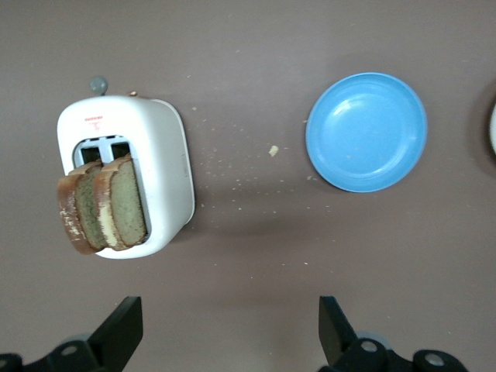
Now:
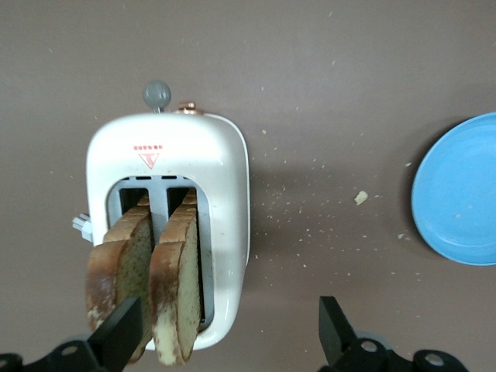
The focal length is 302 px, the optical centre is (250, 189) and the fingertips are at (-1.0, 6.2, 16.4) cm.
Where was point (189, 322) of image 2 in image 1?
[129, 226]
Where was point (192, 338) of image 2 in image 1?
[134, 238]
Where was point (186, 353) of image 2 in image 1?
[125, 240]
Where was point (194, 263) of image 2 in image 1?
[133, 193]
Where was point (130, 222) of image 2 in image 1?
[86, 166]
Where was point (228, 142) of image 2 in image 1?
[147, 110]
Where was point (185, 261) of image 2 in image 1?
[119, 183]
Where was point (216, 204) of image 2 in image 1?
[141, 150]
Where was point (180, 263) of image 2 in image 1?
[112, 180]
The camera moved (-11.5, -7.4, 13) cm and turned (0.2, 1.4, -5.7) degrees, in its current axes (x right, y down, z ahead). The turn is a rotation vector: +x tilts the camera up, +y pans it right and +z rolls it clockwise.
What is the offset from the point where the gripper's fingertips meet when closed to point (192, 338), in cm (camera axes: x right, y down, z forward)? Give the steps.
Same point in image 1: (134, 238)
Lens distortion: small
Corrected for the turn = (134, 238) rotated by (-0.2, -1.4, 5.7) degrees = (121, 227)
Shift in y = 227 - 338 = -111 px
Pixels from centre = 227 - 189 = 38 px
Depth = (focal length · move down - pixels from centre · move ahead) / shift = (302 · (-7.4) - 38 · 13) / (-111) = (-2234.8 - 494) / (-111) = -2728.8 / (-111) = 24.6 cm
Right of the camera = (x - centre x) · depth / focal length = (192 - 250) · 24.6 / 302 = -4.7 cm
Down from the camera = (y - centre y) · depth / focal length = (338 - 189) · 24.6 / 302 = 12.1 cm
Offset = (right, down, depth) - fingertips = (-4.7, 12.1, 24.6) - (-1.0, 6.2, 16.4) = (-3.7, 5.9, 8.2) cm
Between the fingers? no
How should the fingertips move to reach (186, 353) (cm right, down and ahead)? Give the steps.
Same point in image 1: (125, 240)
Lens distortion: small
Corrected for the turn = (125, 240) rotated by (-0.2, -1.4, 5.7) degrees = (112, 228)
Shift in y = 228 - 353 = -125 px
Pixels from centre = 228 - 189 = 39 px
Depth = (focal length · move down - pixels from centre · move ahead) / shift = (302 · (-7.4) - 39 · 13) / (-125) = (-2234.8 - 507) / (-125) = -2741.8 / (-125) = 21.9 cm
Right of the camera = (x - centre x) · depth / focal length = (186 - 250) · 21.9 / 302 = -4.6 cm
Down from the camera = (y - centre y) · depth / focal length = (353 - 189) · 21.9 / 302 = 11.9 cm
Offset = (right, down, depth) - fingertips = (-4.6, 11.9, 21.9) - (-1.0, 6.2, 16.4) = (-3.6, 5.7, 5.5) cm
Between the fingers? no
